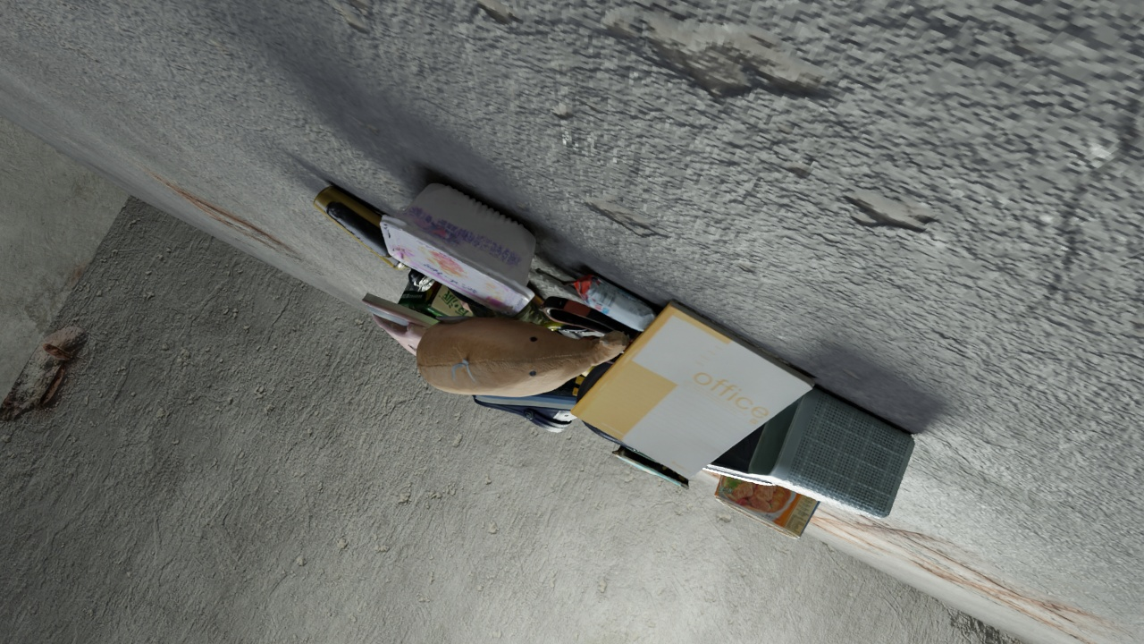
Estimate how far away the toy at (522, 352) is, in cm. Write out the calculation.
Edge pixels: (418, 344), (622, 352)
Physical span across the view ≈ 19.7 cm
Span in the image = √((622 - 418)² + (352 - 344)²) = 204 px
Focal length ≈ 820 px
Distance from the camera = focal length × physical span / span in the image = 820 × 19.7 / 204 = 79.2 cm
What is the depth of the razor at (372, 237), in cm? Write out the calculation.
Edge pixels: (318, 192), (434, 283)
Physical span across the view ≈ 17.0 cm
Span in the image = √((434 - 318)² + (283 - 192)²) = 147 px
Distance from the camera = focal length × physical span / span in the image = 820 × 17.0 / 147 = 94.8 cm
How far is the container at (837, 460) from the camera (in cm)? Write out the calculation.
Edge pixels: (785, 430), (904, 475)
Physical span across the view ≈ 11.6 cm
Span in the image = √((904 - 785)² + (475 - 430)²) = 127 px
Distance from the camera = focal length × physical span / span in the image = 820 × 11.6 / 127 = 74.9 cm
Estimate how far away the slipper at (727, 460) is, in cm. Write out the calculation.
Edge pixels: (572, 385), (772, 466)
Physical span across the view ≈ 22.8 cm
Span in the image = √((772 - 572)² + (466 - 385)²) = 216 px
Distance from the camera = focal length × physical span / span in the image = 820 × 22.8 / 216 = 86.6 cm
